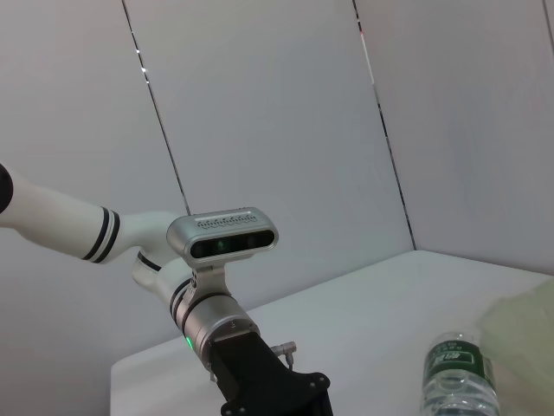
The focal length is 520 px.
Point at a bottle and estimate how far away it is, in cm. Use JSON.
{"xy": [457, 379], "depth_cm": 41.0}
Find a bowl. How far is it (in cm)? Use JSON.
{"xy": [523, 339], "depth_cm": 49.5}
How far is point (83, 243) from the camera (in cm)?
54.3
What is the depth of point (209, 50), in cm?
89.9
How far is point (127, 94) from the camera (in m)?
0.88
